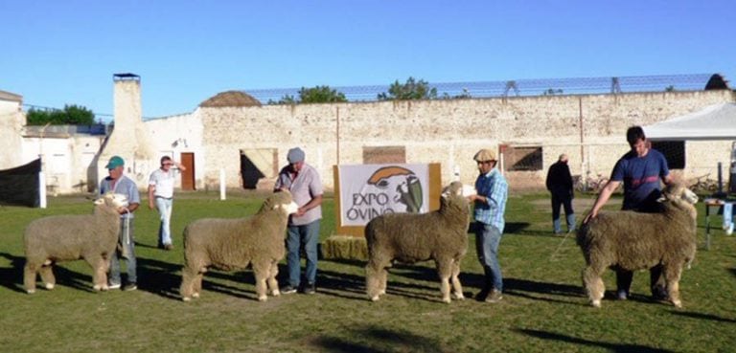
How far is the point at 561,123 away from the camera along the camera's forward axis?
37.1 metres

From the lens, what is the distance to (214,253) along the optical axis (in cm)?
930

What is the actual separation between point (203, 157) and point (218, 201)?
10.4m

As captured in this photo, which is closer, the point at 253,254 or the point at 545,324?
the point at 545,324

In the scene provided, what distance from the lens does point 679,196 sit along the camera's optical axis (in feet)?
27.4

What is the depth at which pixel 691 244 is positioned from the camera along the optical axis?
8320 mm

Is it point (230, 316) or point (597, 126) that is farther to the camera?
point (597, 126)

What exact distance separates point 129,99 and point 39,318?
30570 millimetres

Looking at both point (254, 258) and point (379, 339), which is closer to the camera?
point (379, 339)

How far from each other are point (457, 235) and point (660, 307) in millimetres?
2249

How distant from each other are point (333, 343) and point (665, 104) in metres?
32.8

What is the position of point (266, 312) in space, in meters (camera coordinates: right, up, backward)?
(-1.10, -1.48, -8.74)

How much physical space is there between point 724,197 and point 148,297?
20096 mm

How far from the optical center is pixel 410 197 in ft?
42.9

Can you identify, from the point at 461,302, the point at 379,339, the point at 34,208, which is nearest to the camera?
the point at 379,339

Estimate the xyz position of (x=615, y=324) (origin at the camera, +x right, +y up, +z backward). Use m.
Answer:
(2.35, -1.41, -7.62)

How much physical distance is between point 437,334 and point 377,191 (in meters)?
5.94

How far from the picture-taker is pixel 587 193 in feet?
105

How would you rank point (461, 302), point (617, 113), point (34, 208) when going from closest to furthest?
point (461, 302), point (34, 208), point (617, 113)

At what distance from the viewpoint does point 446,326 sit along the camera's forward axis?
7754 millimetres

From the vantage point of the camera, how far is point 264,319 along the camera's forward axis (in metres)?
8.38

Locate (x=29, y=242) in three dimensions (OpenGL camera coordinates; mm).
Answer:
(-4208, -821, -9969)

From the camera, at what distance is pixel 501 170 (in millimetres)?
30938
